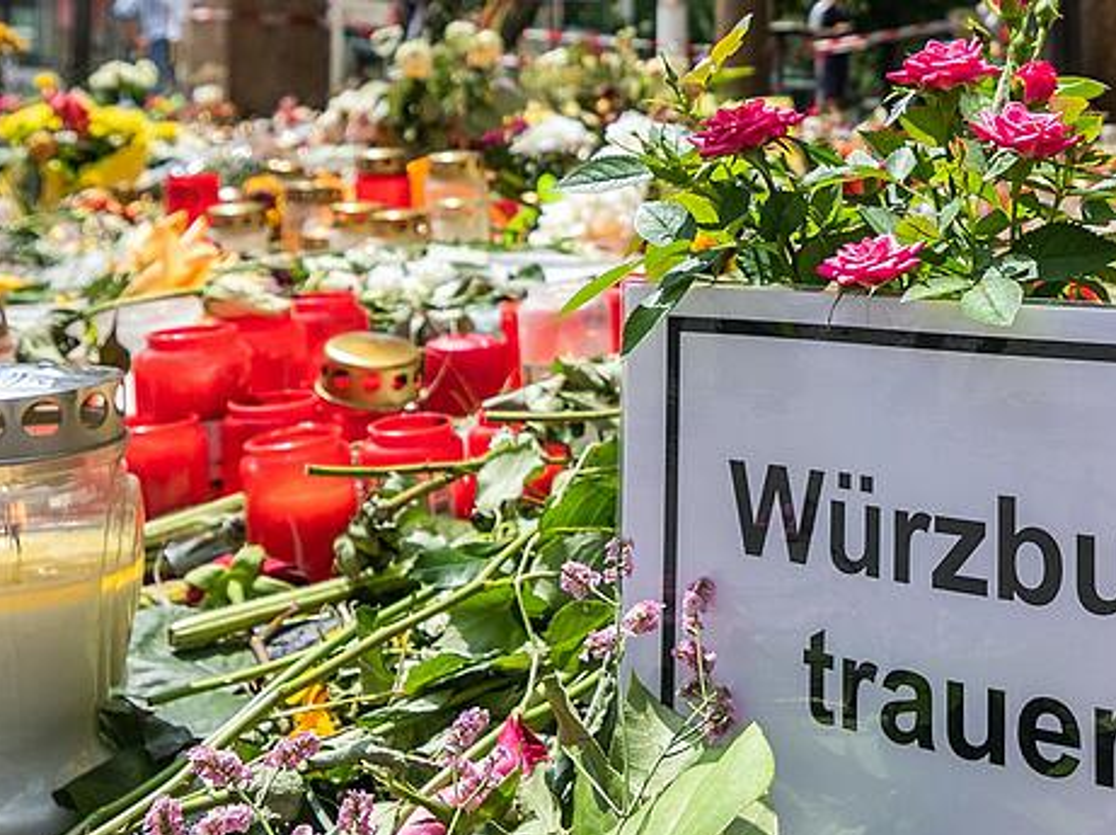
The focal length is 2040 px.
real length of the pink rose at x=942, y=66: 0.035 m.
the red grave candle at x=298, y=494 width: 0.056 m.
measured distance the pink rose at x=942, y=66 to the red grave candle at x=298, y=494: 0.496 m.
